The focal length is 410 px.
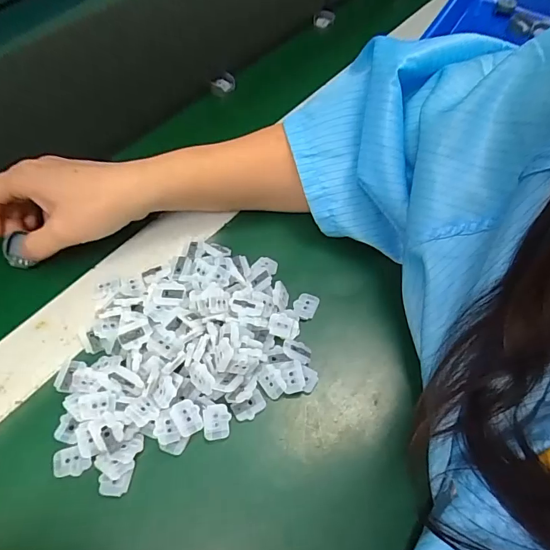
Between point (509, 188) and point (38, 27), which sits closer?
point (509, 188)

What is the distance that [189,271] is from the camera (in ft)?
1.07

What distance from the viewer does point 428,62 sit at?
281mm

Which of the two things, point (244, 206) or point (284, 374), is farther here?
point (244, 206)

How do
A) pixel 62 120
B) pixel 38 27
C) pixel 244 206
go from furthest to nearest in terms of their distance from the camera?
pixel 38 27 > pixel 62 120 > pixel 244 206

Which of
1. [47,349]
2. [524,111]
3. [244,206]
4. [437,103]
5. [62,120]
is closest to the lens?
[524,111]

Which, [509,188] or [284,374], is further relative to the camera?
[284,374]

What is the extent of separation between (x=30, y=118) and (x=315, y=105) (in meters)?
0.41

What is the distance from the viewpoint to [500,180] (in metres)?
0.24

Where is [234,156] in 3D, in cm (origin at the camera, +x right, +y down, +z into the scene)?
(-3.0, -8.9, 32.6)

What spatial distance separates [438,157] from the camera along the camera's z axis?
0.26 m

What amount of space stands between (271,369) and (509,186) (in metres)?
0.19

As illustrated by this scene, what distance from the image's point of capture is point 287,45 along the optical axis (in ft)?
1.68

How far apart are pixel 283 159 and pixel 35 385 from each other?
23.7 centimetres

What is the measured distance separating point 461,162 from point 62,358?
295 mm

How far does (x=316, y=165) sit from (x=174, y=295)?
0.14m

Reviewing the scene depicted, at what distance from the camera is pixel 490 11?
54.2 centimetres

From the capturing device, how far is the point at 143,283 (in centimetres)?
32.4

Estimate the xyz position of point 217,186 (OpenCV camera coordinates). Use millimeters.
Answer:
(-44, -68, 331)

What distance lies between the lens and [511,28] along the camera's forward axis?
0.52m

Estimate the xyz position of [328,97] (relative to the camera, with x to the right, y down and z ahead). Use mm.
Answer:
(42, -136, 328)

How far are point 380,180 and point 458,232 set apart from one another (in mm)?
67

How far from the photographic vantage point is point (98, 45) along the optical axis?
0.76 metres
